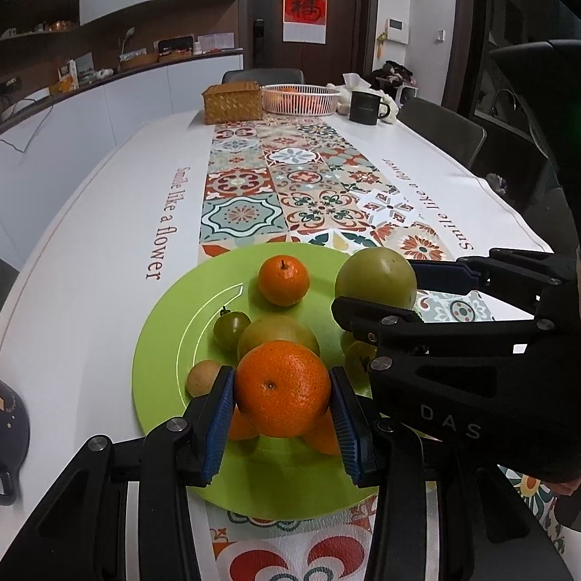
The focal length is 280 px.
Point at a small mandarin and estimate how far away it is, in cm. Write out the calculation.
Position in the image: (284, 280)
Opposite edges: (258, 274), (309, 287)
Apparent span = sqrt((309 - 258)^2 + (287 - 274)^2) = 53 px
Physical span ≈ 4.1 cm
Distance from the camera = focal length * physical span / apparent span = 280 * 4.1 / 53 = 21.7 cm
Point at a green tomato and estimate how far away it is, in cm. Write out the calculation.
Position in the image: (231, 329)
Opposite edges: (220, 347), (238, 311)
Apparent span = sqrt((238 - 220)^2 + (347 - 311)^2) = 40 px
Physical span ≈ 2.9 cm
Distance from the camera = focal length * physical span / apparent span = 280 * 2.9 / 40 = 20.3 cm
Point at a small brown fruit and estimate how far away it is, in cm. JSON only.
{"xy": [203, 378], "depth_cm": 16.1}
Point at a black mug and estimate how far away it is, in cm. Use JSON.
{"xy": [366, 107], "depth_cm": 60.2}
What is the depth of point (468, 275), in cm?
12.1
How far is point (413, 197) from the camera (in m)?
0.367
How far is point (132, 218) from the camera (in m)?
0.324
